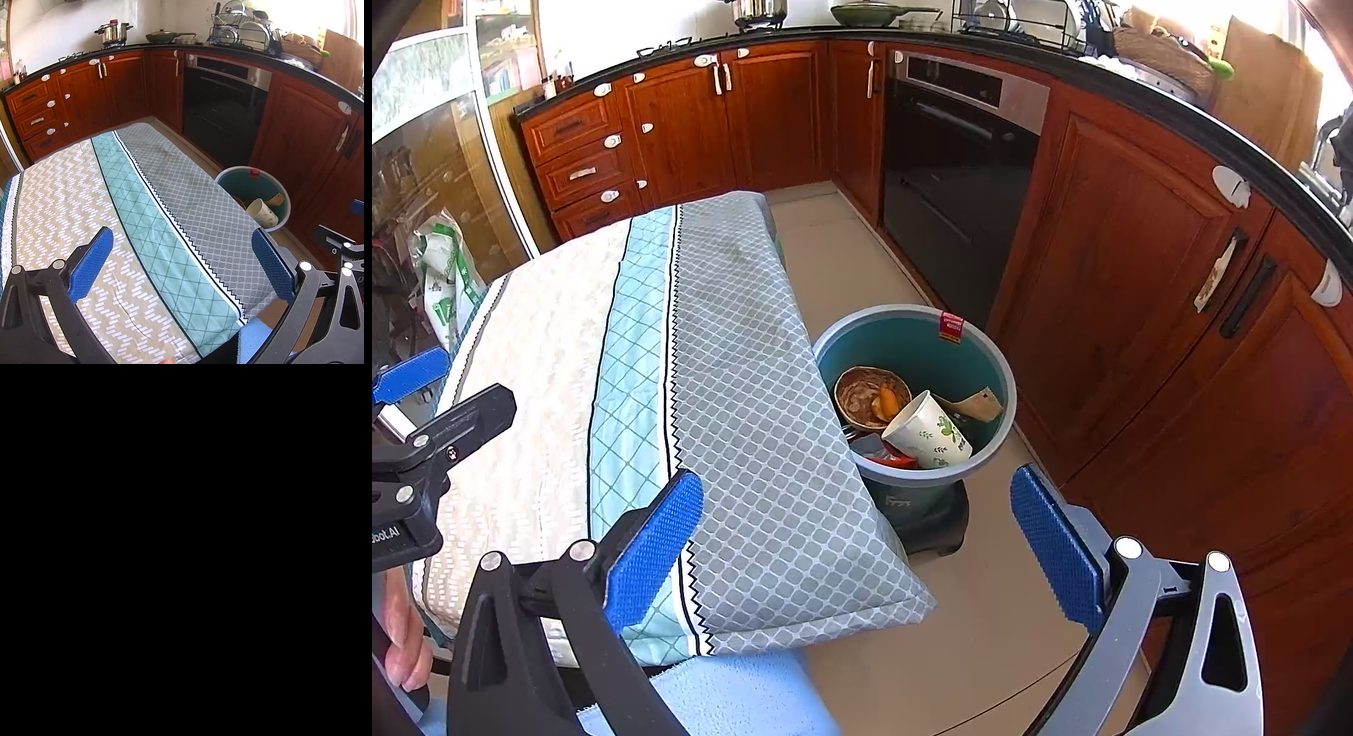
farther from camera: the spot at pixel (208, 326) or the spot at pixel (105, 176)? The spot at pixel (105, 176).
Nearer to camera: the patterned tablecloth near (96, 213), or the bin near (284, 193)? Pretty sure it's the patterned tablecloth.
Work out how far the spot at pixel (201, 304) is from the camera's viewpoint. It's roughly 20.8 centimetres from the lens.
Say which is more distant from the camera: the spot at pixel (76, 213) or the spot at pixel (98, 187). The spot at pixel (98, 187) is farther.
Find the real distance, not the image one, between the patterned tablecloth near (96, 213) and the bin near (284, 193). About 49.3 centimetres.
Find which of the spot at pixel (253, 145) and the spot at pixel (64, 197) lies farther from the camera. The spot at pixel (253, 145) is the more distant one.
